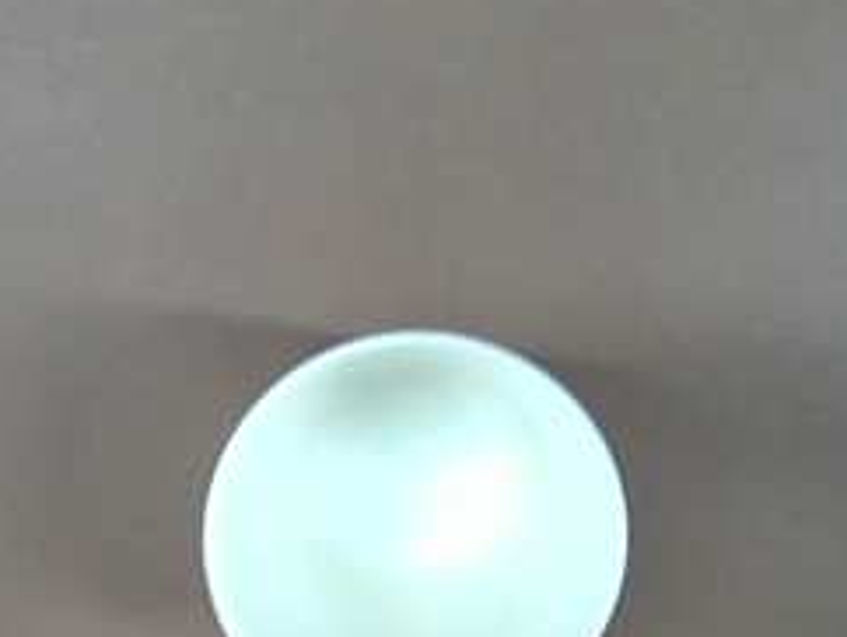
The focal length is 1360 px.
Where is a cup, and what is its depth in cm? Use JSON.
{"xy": [414, 533], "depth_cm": 30.6}
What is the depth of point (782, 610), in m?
0.34
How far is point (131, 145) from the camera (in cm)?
31.5
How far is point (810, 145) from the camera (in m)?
0.31
